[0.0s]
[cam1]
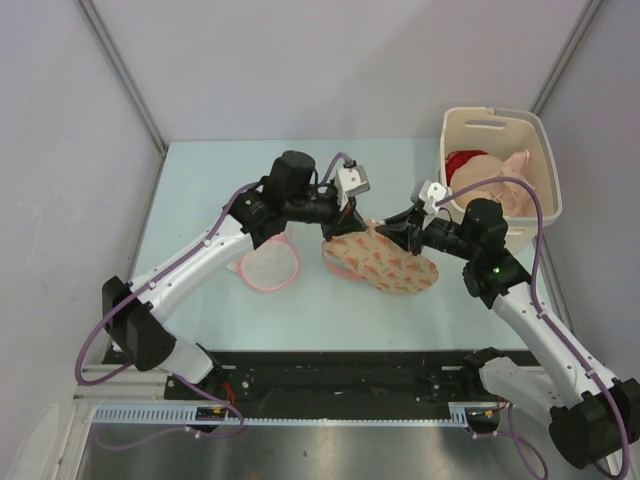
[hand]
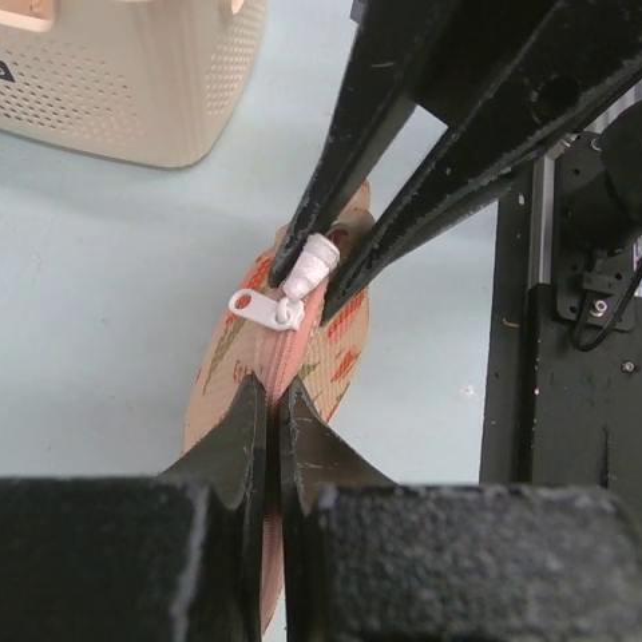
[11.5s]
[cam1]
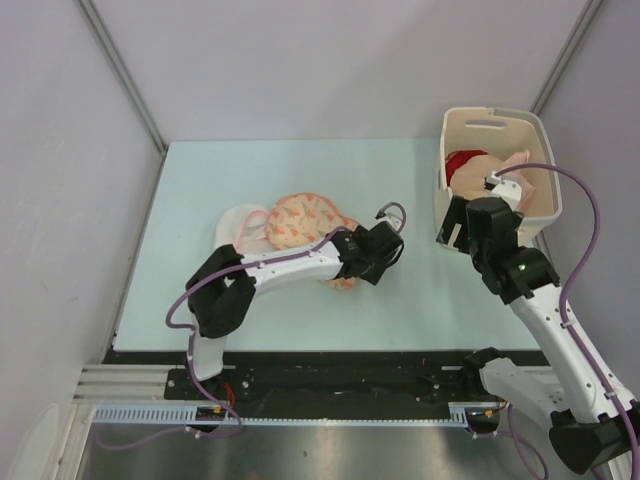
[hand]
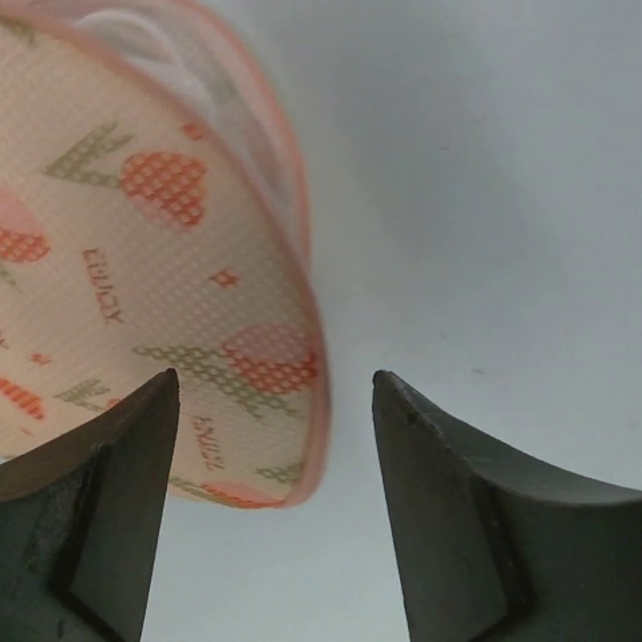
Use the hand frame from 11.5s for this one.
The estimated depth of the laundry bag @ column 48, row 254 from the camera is 5.8 in.
